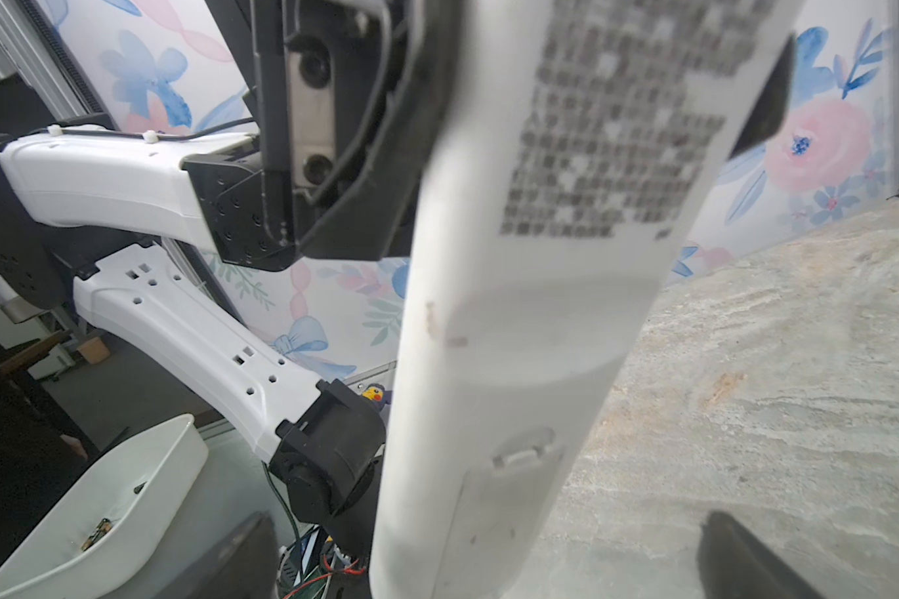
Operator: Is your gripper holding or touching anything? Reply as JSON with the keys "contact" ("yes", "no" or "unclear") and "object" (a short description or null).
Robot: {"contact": "unclear", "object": "white remote-like device with a grey speckled patch, right in front of the gripper"}
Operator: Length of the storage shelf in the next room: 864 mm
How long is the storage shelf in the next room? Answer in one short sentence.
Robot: The storage shelf in the next room is 864 mm long.
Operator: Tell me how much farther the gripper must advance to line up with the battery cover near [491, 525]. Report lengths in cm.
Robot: 1.0 centimetres.
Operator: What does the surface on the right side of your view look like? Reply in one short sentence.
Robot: It is a pale, stone-patterned surface with grey and beige streaks.
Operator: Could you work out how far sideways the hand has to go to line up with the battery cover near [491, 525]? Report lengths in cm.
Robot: 0.2 centimetres right.
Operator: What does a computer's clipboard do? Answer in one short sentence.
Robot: It temporarily holds data that has been copied or cut so it can be pasted elsewhere.
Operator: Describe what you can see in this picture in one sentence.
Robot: A white remote-like device with a grey speckled patch fills the middle of the view, with a white and black robot arm and a white bin on the left, a stone-patterned surface on the right and floral panels behind.
